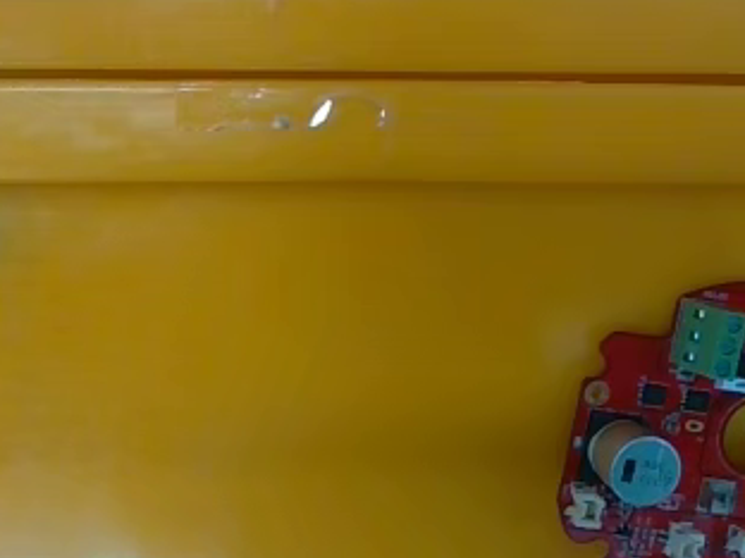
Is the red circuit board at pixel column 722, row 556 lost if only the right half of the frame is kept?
no
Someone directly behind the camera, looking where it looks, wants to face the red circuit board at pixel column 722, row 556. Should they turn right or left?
right
